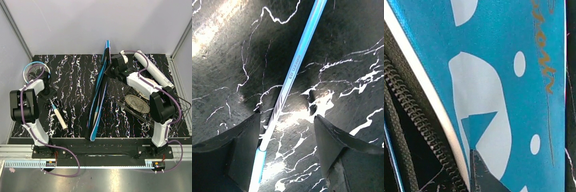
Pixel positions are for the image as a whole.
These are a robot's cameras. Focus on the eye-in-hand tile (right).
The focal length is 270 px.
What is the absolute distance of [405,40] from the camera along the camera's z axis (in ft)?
0.32

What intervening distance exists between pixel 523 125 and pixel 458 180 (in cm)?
9.9

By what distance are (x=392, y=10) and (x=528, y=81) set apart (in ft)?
0.40

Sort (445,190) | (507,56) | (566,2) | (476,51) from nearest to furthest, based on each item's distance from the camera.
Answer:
(445,190), (476,51), (507,56), (566,2)

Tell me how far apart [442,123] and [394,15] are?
0.04 m

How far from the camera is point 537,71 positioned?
0.687 ft

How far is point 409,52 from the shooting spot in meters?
0.10

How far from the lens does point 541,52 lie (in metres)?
0.21

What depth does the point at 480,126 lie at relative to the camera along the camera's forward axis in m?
0.15

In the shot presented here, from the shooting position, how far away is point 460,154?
4.11 inches

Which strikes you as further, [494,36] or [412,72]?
[494,36]

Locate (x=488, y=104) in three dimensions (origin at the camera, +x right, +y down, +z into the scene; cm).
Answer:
(0.5, 0.5, 15.5)

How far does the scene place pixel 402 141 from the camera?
0.357ft

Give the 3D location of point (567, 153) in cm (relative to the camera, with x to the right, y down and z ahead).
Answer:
(8.7, 5.7, 26.2)

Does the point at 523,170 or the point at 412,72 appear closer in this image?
the point at 412,72

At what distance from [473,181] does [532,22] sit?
0.14m

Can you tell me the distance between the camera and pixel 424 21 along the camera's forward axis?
4.47 inches
